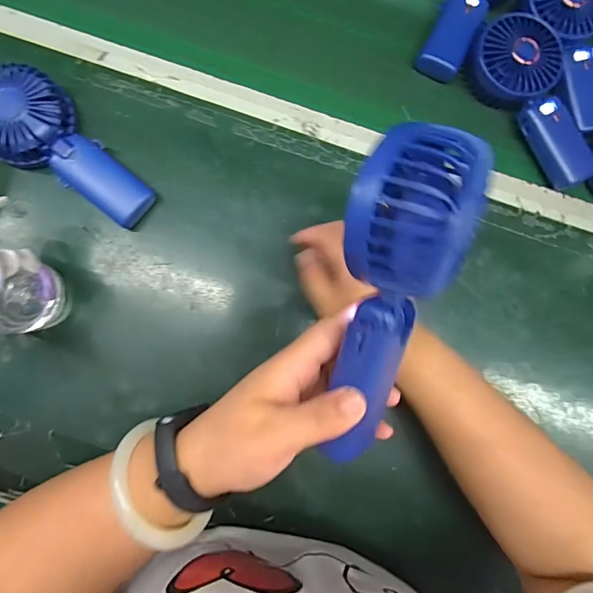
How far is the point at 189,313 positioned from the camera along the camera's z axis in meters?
0.369

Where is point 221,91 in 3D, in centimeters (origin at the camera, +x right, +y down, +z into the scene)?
(-7.9, -21.2, 38.4)

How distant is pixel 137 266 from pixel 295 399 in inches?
8.75

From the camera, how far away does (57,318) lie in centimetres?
34.5

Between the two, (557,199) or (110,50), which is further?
(557,199)

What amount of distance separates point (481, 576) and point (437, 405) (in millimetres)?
199

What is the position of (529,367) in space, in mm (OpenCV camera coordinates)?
(220, 65, 418)

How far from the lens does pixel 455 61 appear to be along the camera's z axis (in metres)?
0.405

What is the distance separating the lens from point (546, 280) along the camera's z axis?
425 mm

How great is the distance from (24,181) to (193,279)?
7.44 inches

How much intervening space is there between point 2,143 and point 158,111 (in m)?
0.141

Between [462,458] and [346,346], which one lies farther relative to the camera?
[462,458]

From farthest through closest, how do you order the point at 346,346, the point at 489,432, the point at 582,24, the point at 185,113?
the point at 582,24, the point at 185,113, the point at 489,432, the point at 346,346

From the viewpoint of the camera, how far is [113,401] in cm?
35.9

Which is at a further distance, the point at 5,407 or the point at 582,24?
the point at 582,24

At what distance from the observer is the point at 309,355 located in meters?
0.232

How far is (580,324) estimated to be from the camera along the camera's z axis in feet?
1.396

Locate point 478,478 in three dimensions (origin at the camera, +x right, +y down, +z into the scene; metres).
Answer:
(0.136, 0.137, 0.339)

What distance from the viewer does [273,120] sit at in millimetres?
391

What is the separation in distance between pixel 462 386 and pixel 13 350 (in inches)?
15.31

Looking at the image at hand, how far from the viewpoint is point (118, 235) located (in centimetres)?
36.3

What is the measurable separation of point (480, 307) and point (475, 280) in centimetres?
2.7

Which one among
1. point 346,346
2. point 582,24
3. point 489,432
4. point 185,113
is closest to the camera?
point 346,346
